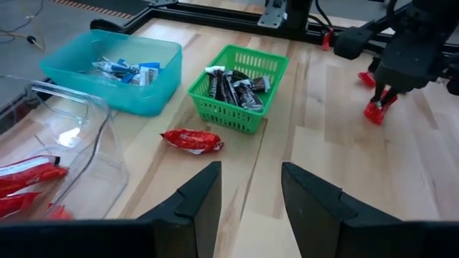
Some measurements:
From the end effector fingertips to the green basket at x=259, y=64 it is 328 mm.
